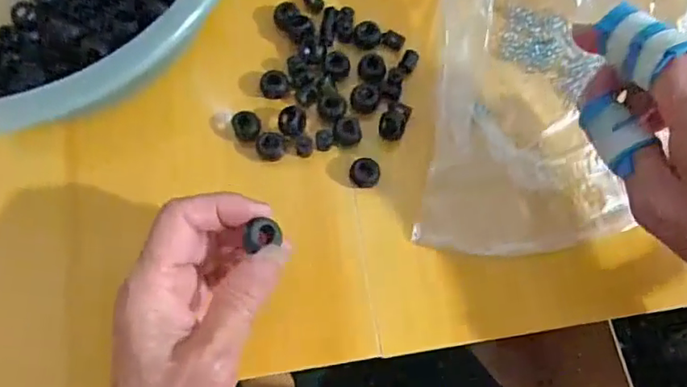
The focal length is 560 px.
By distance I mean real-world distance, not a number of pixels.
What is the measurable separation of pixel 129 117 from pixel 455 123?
0.639 ft

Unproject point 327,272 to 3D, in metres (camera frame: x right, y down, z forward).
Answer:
(-0.009, 0.044, 0.316)

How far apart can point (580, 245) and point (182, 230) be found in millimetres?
219

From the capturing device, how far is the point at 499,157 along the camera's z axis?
328 mm

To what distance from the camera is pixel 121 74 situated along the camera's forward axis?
0.880 ft

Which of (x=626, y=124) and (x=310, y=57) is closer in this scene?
(x=626, y=124)

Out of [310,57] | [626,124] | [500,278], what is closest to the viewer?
[626,124]

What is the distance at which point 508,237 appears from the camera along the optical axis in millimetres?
319

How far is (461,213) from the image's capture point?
31.9 cm

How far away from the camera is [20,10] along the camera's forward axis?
13.70 inches

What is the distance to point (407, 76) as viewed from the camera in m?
0.348

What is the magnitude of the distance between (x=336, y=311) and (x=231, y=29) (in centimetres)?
19.0

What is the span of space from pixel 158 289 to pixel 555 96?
258 millimetres

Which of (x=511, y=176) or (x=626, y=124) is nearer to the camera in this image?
(x=626, y=124)

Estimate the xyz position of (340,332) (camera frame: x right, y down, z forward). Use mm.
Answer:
(-2, 76, 308)

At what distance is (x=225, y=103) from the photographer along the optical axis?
13.58 inches

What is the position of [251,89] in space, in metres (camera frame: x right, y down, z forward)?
(-0.057, -0.066, 0.351)

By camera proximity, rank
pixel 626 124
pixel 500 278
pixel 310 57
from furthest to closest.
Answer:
pixel 310 57 → pixel 500 278 → pixel 626 124

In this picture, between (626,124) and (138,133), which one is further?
(138,133)

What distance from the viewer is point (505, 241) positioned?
1.042 ft

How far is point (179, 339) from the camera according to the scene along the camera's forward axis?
0.757 feet

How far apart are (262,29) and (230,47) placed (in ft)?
0.079

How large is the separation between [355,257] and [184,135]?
12.7 cm
